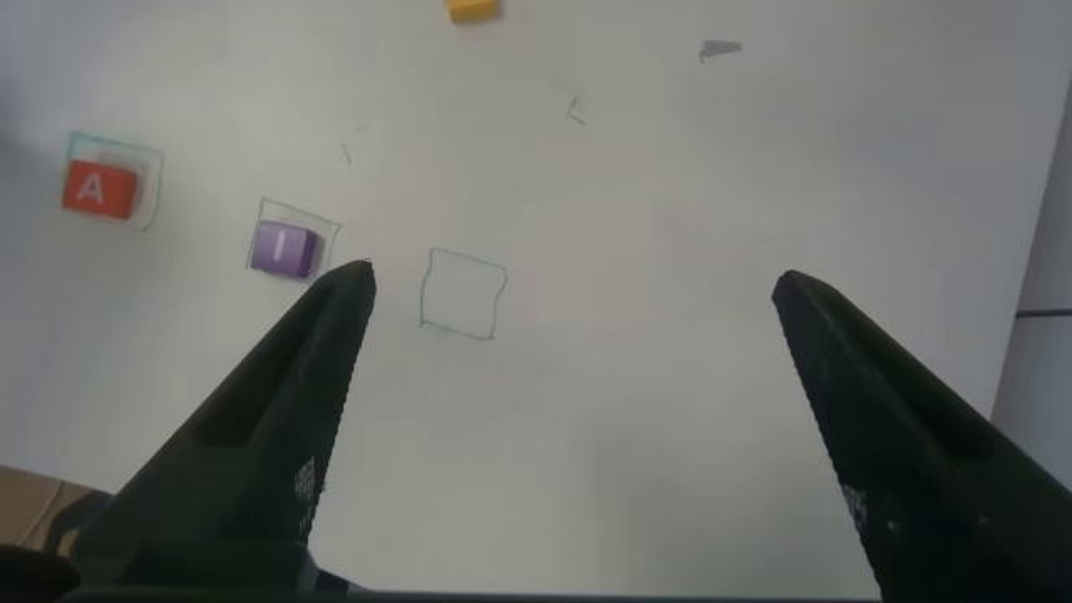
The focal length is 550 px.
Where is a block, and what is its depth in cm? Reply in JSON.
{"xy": [103, 185], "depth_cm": 31.9}
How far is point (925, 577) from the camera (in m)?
0.076
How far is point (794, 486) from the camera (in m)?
0.350
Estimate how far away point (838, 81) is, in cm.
35.9
